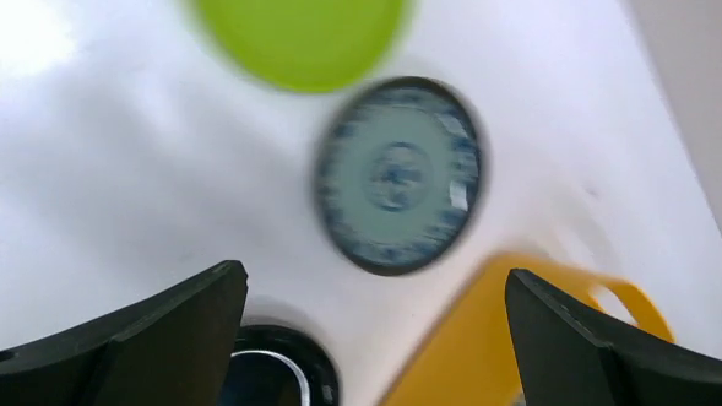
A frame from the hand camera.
For the next grasp on the lime green plate at pixel 300,0, shift left or shift right?
Answer: left
Determine the axial distance between the fingertips and the patterned plate at pixel 399,166.
Answer: 0.185 m
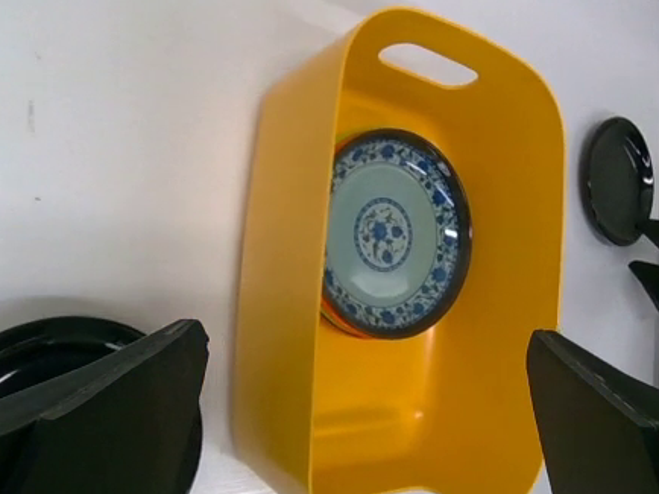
For the next grasp on the patterned plate at pixel 398,237, shift left or shift right?
Answer: right
Determine the axial distance between the fingertips and the patterned plate at pixel 398,237.
Answer: 0.221 m
